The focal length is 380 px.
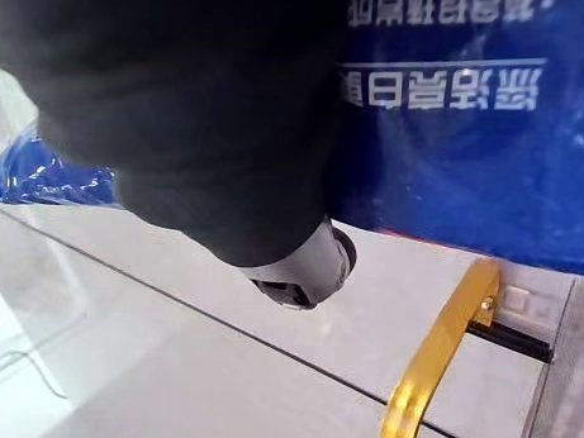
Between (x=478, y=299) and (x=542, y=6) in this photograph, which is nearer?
(x=542, y=6)

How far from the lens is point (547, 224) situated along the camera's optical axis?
0.061 meters

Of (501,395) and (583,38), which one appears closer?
(583,38)

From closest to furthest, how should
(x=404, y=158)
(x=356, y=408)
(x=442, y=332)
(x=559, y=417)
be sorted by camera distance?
(x=404, y=158), (x=442, y=332), (x=559, y=417), (x=356, y=408)

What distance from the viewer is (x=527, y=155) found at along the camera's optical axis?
0.060 m

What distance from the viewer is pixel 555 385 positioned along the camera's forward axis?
245 millimetres

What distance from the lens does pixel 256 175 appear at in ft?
0.214

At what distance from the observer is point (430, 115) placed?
6.5 cm

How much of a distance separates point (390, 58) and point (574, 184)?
3.6cm

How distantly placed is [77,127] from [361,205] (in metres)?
0.051

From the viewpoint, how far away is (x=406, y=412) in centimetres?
17.8

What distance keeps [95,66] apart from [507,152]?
0.061 m

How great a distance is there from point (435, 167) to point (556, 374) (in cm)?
25.3

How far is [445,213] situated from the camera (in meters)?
0.071

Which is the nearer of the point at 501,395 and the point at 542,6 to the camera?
the point at 542,6

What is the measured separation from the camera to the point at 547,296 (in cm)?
21.9

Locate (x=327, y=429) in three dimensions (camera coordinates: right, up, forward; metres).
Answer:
(0.042, -0.248, 0.452)

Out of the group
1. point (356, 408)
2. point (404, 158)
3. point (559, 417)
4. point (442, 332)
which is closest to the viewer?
point (404, 158)

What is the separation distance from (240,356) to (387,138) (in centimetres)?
47.4

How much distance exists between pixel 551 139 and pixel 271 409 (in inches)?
20.58

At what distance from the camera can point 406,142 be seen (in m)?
0.069

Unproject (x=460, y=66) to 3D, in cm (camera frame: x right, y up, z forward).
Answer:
(2.7, 2.4, 5.9)

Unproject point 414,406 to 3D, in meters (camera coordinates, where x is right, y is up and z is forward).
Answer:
(0.057, -0.088, 0.176)
